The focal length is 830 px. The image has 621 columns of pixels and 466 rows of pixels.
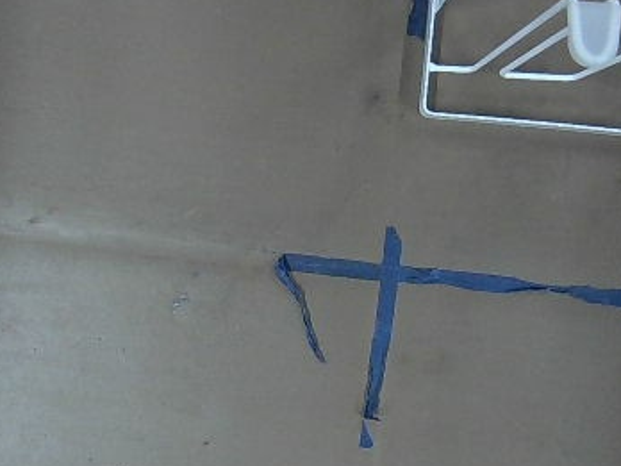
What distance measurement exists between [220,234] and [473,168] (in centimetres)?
14.9

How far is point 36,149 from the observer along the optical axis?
471 mm

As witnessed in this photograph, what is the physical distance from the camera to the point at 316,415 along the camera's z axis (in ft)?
1.567

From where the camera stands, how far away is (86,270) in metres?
0.473

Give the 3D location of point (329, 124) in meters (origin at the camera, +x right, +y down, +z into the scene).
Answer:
(0.011, -0.062, 0.476)

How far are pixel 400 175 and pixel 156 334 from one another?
167mm

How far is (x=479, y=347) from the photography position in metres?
0.480

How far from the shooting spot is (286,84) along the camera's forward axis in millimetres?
475

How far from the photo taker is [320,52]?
475 millimetres

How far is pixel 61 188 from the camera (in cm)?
47.2

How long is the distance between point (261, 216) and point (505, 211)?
140 mm

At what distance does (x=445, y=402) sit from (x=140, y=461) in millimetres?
180

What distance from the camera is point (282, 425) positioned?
477mm

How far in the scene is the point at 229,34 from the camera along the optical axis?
0.474 metres

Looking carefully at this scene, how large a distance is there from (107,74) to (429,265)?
0.701 ft

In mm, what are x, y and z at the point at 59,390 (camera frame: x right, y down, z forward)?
(-145, 91, 474)

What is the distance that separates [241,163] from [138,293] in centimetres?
9.6

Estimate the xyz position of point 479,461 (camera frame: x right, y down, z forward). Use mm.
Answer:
(97, 132, 481)
